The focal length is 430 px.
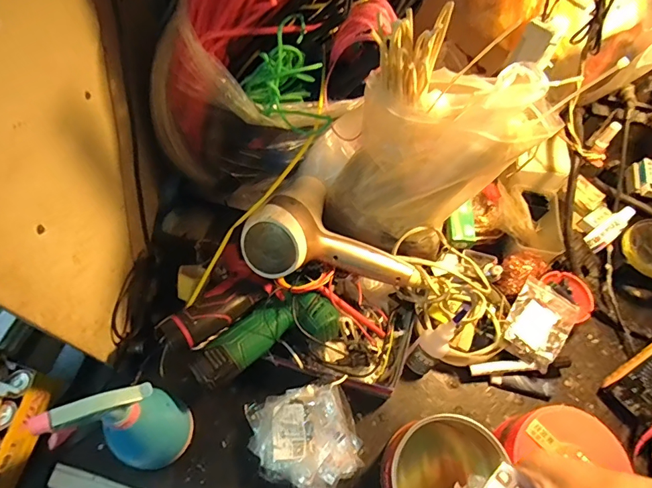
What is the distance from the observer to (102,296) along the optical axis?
0.489 m

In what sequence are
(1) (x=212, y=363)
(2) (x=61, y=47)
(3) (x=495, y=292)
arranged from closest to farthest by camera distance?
(2) (x=61, y=47), (1) (x=212, y=363), (3) (x=495, y=292)

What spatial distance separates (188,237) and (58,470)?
33.5 centimetres

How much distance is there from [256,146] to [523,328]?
43.6 cm

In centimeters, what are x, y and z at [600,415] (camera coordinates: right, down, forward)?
(37.7, 23.6, 59.4)

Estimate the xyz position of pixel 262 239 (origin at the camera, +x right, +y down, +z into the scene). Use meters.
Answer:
(-0.070, -0.005, 0.479)

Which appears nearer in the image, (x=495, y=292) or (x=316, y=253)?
(x=316, y=253)

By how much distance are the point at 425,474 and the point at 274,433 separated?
278mm

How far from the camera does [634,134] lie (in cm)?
66.8

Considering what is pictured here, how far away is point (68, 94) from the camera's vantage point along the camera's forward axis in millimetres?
398

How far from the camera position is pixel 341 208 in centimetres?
58.5

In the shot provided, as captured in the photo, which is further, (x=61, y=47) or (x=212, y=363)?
(x=212, y=363)

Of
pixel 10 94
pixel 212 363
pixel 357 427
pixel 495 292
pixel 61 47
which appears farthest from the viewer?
pixel 495 292

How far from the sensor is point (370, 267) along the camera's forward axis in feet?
1.738

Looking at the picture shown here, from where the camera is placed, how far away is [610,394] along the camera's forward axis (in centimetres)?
58.0

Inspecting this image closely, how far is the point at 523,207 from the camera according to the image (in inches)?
24.75

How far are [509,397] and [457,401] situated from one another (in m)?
0.071

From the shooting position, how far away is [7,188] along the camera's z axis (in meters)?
0.321

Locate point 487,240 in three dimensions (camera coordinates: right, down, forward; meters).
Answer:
(0.249, -0.005, 0.664)

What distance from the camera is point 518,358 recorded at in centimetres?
58.5

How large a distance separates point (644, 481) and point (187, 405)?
473 millimetres

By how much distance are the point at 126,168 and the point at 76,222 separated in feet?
0.402
